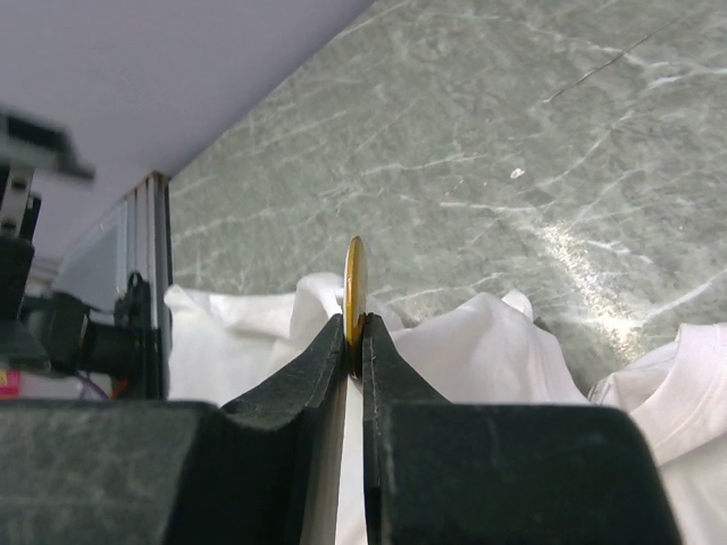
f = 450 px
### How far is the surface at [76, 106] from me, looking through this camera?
About 23.1 in

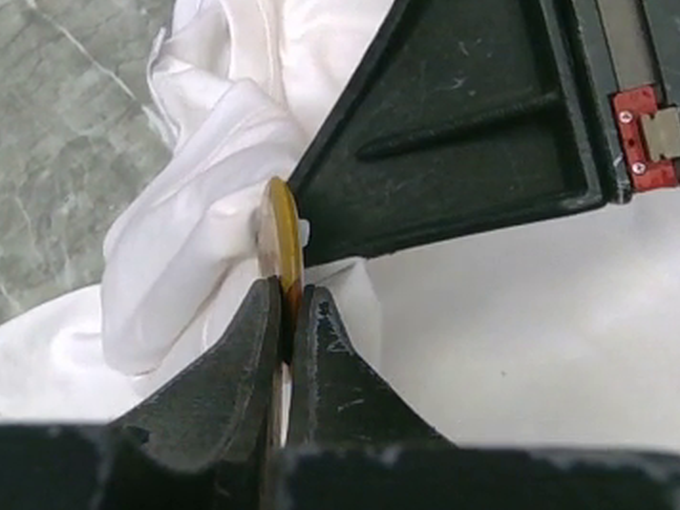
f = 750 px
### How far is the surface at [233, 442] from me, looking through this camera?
About 3.0 in

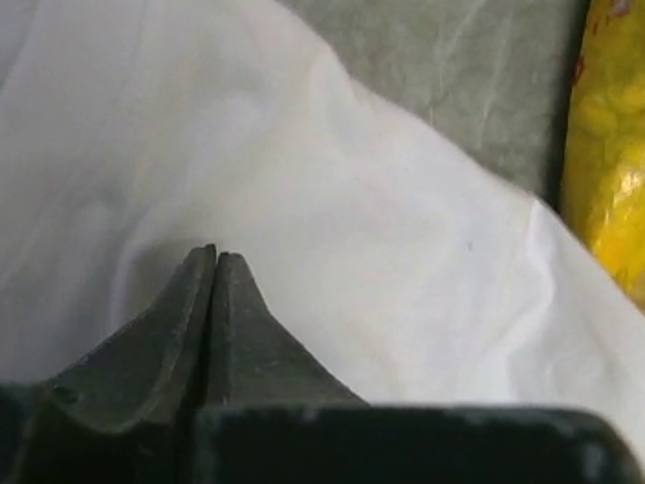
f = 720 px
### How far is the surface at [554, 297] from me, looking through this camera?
About 8.8 in

